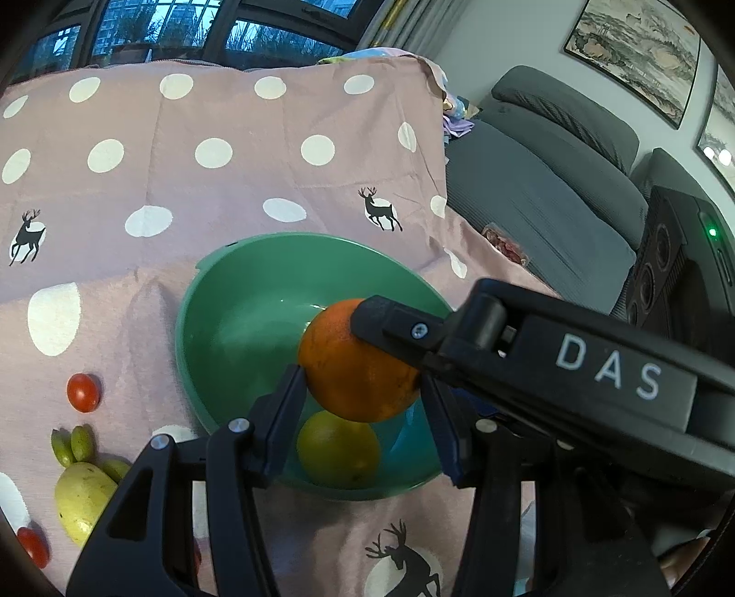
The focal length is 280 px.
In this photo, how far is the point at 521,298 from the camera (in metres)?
0.044

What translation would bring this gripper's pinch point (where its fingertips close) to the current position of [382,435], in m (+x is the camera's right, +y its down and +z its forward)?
(0.012, 0.068, 0.067)

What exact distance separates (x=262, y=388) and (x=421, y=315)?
154mm

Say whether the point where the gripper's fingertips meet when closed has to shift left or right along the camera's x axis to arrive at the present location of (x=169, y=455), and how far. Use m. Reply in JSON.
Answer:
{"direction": "left", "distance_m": 0.056}

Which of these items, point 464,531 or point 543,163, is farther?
point 543,163

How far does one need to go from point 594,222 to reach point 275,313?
78.1 centimetres

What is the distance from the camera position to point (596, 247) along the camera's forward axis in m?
0.526

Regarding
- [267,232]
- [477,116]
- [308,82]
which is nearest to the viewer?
[267,232]

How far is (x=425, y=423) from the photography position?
195 mm

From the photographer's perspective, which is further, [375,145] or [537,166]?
[537,166]

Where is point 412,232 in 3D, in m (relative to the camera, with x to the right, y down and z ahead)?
(0.085, -0.130, 0.523)

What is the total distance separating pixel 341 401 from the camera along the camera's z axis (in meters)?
0.108

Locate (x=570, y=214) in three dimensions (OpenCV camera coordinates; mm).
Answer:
(517, -220, 559)

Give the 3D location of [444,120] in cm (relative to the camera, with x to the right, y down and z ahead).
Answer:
(20.4, -48.0, 62.0)

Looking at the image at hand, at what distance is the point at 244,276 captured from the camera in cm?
20.3

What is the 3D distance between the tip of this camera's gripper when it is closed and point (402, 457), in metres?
0.087

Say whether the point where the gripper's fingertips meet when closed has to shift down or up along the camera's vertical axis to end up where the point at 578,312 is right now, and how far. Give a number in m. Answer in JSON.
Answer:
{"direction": "up", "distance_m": 0.033}

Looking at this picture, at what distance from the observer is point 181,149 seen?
334mm

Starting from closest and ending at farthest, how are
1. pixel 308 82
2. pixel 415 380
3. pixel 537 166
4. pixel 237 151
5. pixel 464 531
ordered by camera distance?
pixel 415 380, pixel 464 531, pixel 237 151, pixel 308 82, pixel 537 166

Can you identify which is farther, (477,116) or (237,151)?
(477,116)

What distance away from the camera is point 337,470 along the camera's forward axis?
0.445ft

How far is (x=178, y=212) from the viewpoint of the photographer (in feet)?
0.952

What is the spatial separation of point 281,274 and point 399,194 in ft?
1.247

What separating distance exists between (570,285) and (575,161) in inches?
15.98

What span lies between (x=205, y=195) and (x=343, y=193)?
0.818ft

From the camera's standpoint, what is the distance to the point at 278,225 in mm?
354

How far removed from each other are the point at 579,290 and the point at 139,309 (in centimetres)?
73.9
